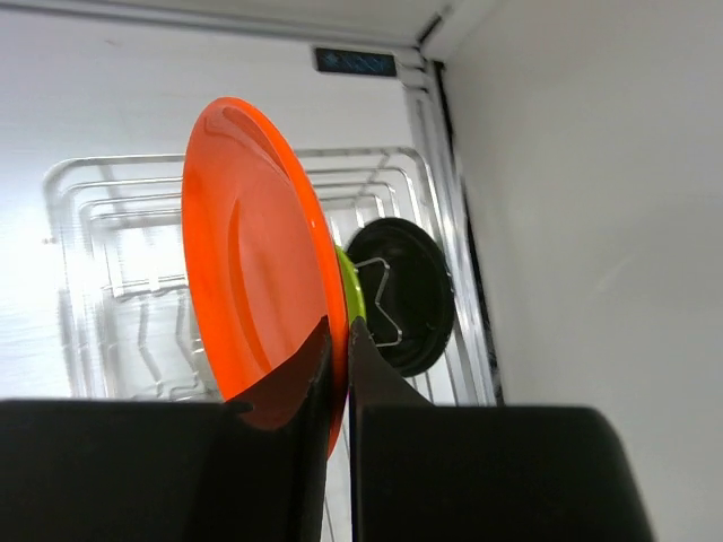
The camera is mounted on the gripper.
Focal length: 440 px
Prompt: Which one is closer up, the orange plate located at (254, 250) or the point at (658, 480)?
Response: The orange plate located at (254, 250).

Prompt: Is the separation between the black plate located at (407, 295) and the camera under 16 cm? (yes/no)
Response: No.

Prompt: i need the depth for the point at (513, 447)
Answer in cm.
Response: Roughly 3.2 cm.

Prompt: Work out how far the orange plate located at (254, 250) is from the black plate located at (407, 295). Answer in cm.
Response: Roughly 22.2 cm.

